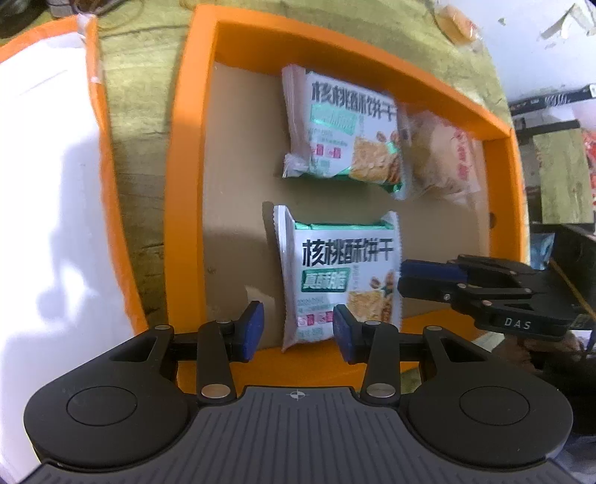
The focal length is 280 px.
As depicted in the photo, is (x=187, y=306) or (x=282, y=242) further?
(x=282, y=242)

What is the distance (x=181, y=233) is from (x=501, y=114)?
0.523 m

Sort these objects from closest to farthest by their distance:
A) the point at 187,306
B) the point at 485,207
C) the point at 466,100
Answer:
the point at 187,306 < the point at 466,100 < the point at 485,207

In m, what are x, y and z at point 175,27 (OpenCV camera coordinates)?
(-0.099, -0.175, 0.157)

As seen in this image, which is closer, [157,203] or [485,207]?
[157,203]

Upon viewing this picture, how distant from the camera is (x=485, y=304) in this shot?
0.497 ft

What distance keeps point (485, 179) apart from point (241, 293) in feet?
1.101

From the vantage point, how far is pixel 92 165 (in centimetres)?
14.2

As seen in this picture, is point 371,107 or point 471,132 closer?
point 371,107

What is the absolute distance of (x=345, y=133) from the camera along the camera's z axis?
0.176 m

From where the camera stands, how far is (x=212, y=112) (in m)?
0.172

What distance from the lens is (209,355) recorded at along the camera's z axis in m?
0.076

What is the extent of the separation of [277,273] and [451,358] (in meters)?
0.135

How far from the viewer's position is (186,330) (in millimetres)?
122

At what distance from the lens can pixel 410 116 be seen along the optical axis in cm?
21.9

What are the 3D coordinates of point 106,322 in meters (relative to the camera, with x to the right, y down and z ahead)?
(-0.127, 0.052, 0.148)

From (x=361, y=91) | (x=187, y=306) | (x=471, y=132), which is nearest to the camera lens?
(x=187, y=306)

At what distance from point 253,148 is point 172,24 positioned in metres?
0.136

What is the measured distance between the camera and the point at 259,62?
0.172 m

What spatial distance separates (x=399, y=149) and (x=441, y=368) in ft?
0.578

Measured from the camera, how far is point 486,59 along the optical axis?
35.2cm

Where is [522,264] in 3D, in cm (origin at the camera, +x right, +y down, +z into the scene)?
(22.4, 2.0, 21.2)

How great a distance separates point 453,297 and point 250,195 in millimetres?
161
